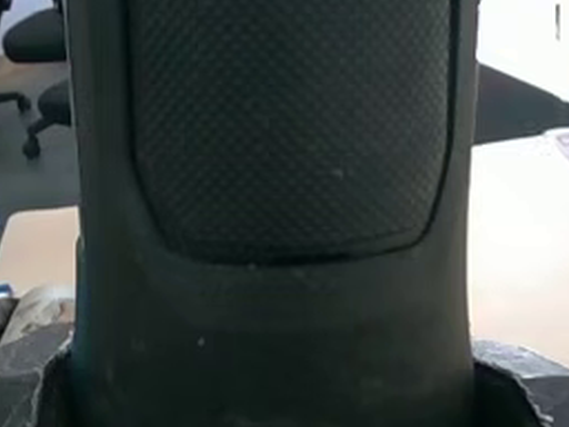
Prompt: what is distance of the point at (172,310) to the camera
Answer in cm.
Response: 6.7 centimetres

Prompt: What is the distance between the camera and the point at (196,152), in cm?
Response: 6.4 centimetres

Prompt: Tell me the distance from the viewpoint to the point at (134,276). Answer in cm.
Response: 6.8 centimetres

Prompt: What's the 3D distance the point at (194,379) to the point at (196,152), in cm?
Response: 1.8 centimetres

